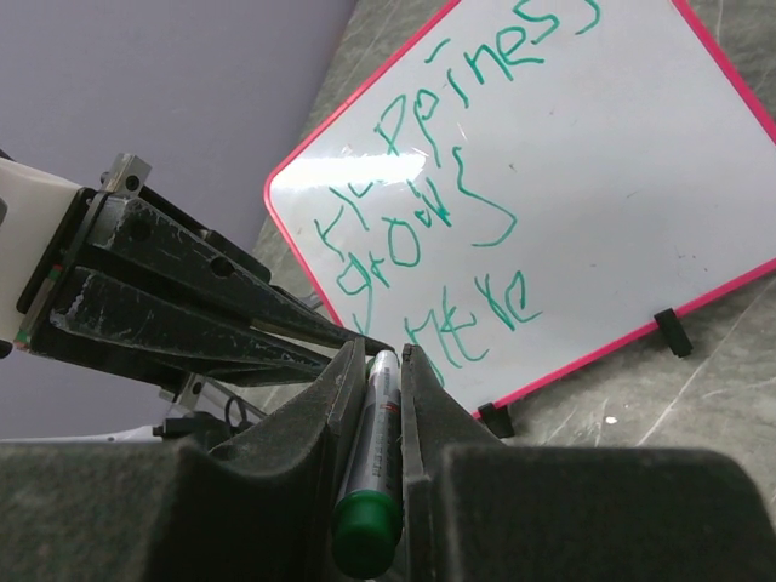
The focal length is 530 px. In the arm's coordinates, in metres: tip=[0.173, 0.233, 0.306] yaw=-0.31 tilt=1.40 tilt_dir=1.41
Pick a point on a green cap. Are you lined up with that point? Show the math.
Green cap: at (367, 524)
Spot straight below the gripper: (686, 470)
Offset right in the image: about 0.040 m, ignoring height (the point only appears left of the landing spot because of the viewpoint)
Offset up in the image: about -0.047 m
Image right, in the arm's axes = (cos(yaw), sin(yaw)) = (cos(-0.31), sin(-0.31)) = (0.952, -0.305)
Image up, in the arm's axes = (-sin(yaw), cos(yaw)) = (0.305, 0.952)
Move = offset right * image right + offset up * image up = 0.040 * (0.952, -0.305) + (-0.047) * (0.305, 0.952) = (0.024, -0.057) m
Target = tip + move = (0.173, 0.233) + (0.024, -0.057) = (0.197, 0.176) m
Length of the move = sqrt(0.024^2 + (-0.057)^2) = 0.062 m
Lined up (within 0.02 m)? 0.062 >= 0.02, so no
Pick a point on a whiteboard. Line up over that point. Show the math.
Whiteboard: at (554, 182)
Spot straight below the gripper: (686, 470)
Offset right in the image: about -0.018 m
Offset up in the image: about 0.188 m
Image right, in the arm's axes = (cos(yaw), sin(yaw)) = (cos(-0.31), sin(-0.31)) = (0.952, -0.305)
Image up, in the arm's axes = (-sin(yaw), cos(yaw)) = (0.305, 0.952)
Move = offset right * image right + offset up * image up = -0.018 * (0.952, -0.305) + 0.188 * (0.305, 0.952) = (0.040, 0.184) m
Target = tip + move = (0.173, 0.233) + (0.040, 0.184) = (0.213, 0.417) m
Length of the move = sqrt(0.040^2 + 0.184^2) = 0.188 m
Lined up to begin with (within 0.02 m)? 0.188 >= 0.02, so no
